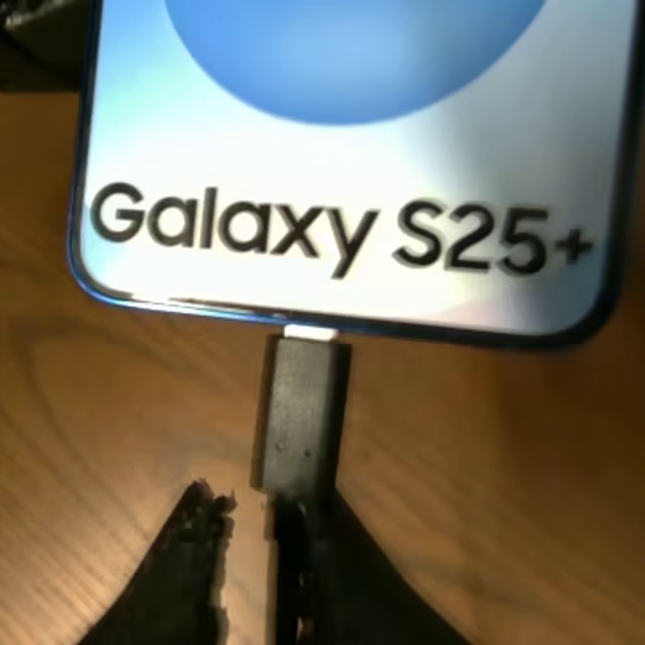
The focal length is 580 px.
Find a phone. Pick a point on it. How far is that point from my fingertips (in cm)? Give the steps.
Where the fingertips would meet: pixel (242, 533), depth ≈ 9.5 cm
Phone: pixel (359, 154), depth ≈ 7.1 cm
Forward = object depth - fingertip depth = 7.1 - 9.5 = -2.4 cm
Right of the fingertips ≈ 1.4 cm
Down from the fingertips ≈ -5.5 cm
Distance = √(forward² + right² + down²) = √((-2.4)² + 1.4² + (-5.5)²) = 6.2 cm
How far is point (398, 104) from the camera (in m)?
0.071
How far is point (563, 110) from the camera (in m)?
0.068
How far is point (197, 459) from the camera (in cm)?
28.8
